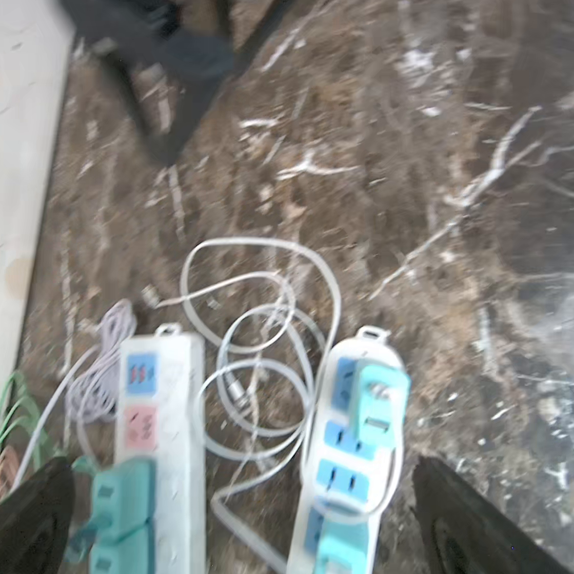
I can touch the teal cube plug at pixel (121,485) with my fingertips by moving 90 millimeters left, 149 millimeters down and 96 millimeters forward.
The approach depth from the fingertips to the small white power strip at pixel (162,359) is about 181 millimeters.
